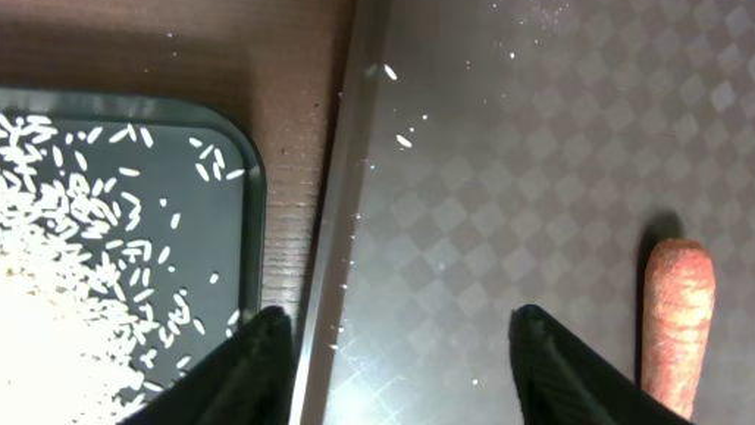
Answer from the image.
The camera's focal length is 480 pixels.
(1) Is the tool tip left of the orange-brown stick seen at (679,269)? Write 1 for yes and 0 for no.
Solution: 1
(2) how far ahead of the gripper tips is the orange-brown stick along its axis
I need it in cm.
Solution: 9.3 cm
